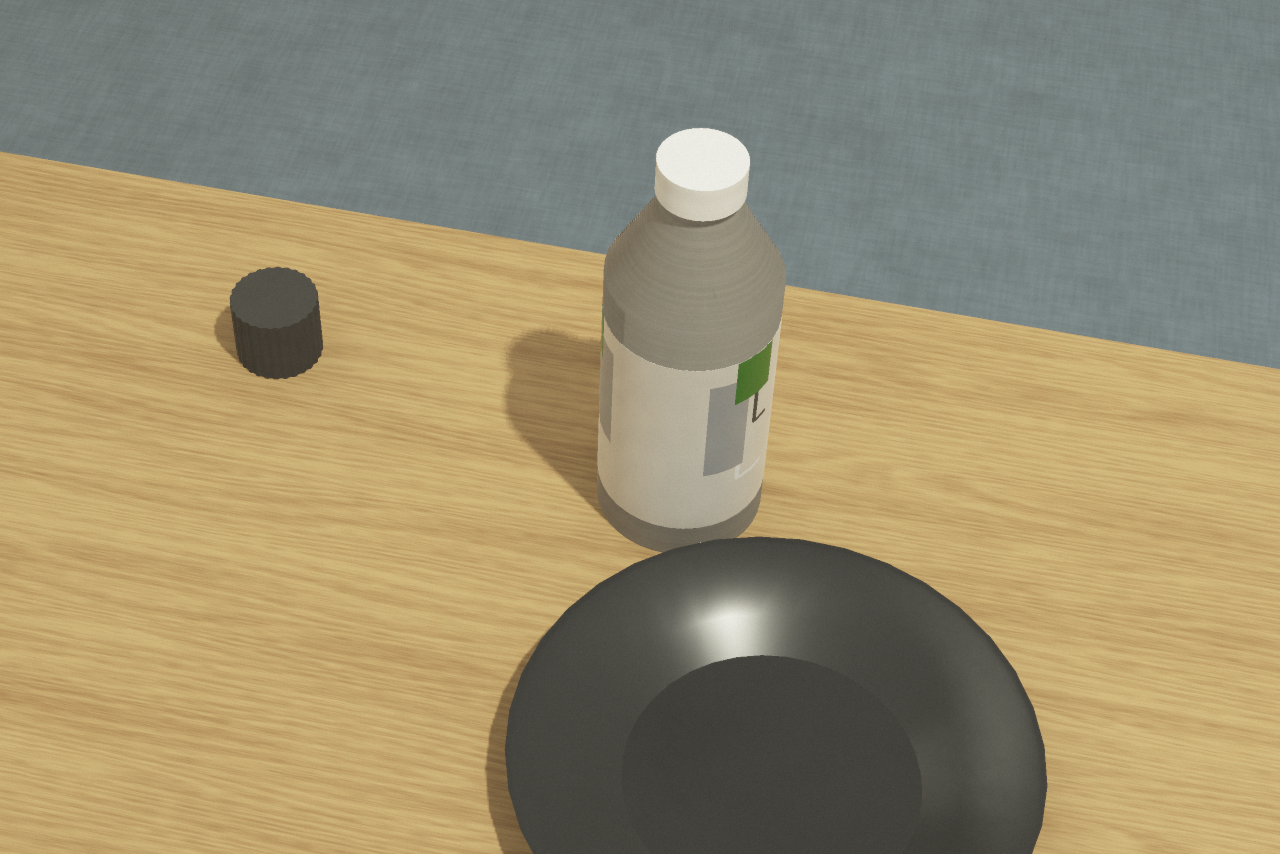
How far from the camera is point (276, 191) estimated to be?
2162 millimetres

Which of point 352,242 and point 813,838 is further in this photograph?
point 352,242

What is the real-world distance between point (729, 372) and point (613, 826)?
0.507ft

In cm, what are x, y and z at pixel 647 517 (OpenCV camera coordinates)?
(0.3, 3.3, 80.8)

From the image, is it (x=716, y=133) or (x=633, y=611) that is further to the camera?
(x=633, y=611)

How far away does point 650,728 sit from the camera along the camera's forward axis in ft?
2.508

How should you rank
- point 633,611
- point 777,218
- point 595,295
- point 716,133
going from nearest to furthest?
point 716,133, point 633,611, point 595,295, point 777,218

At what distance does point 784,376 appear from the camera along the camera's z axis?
881 mm

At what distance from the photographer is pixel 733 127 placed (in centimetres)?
224.7

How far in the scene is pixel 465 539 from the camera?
82.1cm

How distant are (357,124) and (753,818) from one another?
5.188 feet

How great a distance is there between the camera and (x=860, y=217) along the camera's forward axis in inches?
85.28

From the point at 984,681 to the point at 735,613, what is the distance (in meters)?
0.090

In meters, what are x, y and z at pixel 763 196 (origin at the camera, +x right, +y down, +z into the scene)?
(0.120, -0.224, 2.181)

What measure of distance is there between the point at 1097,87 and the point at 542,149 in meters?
0.578

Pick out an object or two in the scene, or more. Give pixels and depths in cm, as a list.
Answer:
- bottle [688,352]: 74.0 cm

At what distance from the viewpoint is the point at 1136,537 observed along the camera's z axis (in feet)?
2.732

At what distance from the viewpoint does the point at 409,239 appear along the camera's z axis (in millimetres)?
925
